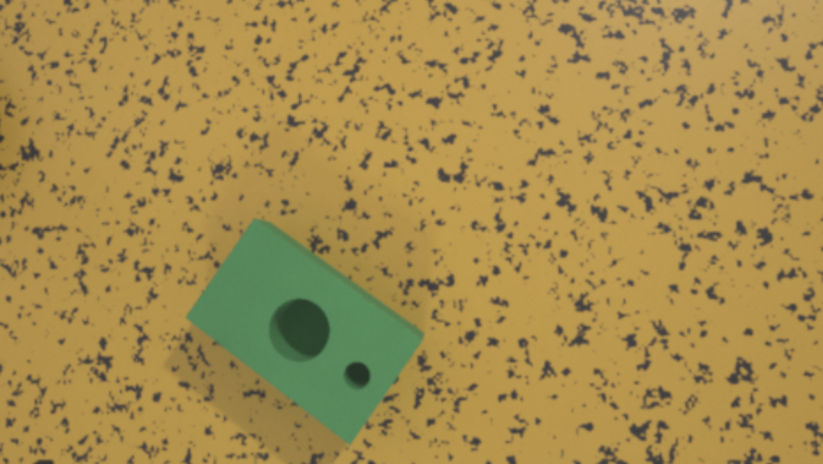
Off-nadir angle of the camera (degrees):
4 deg
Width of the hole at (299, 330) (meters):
0.024 m
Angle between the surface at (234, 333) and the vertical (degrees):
90 deg
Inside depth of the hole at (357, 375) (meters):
0.014 m
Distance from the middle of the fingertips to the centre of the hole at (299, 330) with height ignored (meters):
0.028 m
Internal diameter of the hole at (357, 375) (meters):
0.010 m
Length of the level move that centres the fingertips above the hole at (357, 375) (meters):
0.002 m
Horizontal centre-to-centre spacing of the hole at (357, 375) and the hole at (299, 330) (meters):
0.028 m
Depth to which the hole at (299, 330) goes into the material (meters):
0.019 m
